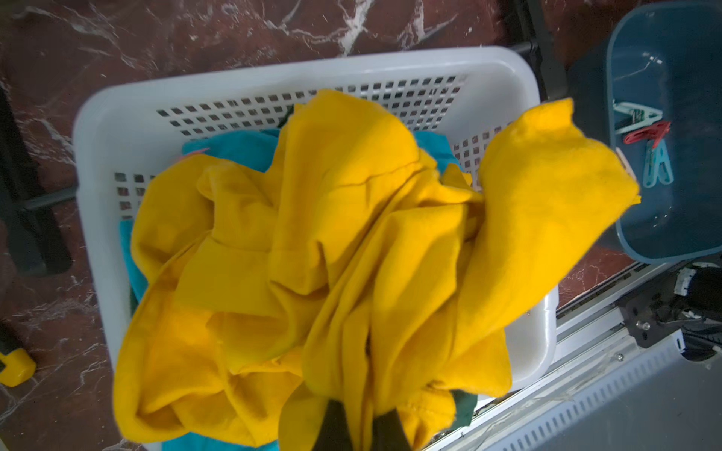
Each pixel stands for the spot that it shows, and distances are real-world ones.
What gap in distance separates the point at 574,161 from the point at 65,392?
491 mm

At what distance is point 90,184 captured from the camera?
0.179 metres

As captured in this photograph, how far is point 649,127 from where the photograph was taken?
1.028 feet

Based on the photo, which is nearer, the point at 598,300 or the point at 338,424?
the point at 338,424

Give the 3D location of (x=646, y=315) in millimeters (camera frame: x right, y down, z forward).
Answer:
(384, 114, 338)

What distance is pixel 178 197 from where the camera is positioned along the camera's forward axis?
0.180m

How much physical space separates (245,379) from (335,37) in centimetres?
32.2

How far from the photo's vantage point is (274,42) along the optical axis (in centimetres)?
28.2

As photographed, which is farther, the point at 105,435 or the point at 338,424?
the point at 105,435

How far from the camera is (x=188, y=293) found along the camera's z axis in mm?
148

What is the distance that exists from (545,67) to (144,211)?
0.389m

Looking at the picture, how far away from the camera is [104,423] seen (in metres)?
0.290

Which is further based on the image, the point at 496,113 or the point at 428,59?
the point at 496,113

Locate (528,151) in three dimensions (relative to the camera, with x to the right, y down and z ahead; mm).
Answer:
(58, -24, 86)

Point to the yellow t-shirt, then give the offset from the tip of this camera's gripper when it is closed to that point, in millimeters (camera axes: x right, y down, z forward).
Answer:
[352, 233], offset (-3, -47, 1)

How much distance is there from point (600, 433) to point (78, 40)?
772 mm

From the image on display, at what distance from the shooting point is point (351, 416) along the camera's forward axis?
0.225 feet

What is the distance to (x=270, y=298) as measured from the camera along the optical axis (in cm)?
13.7
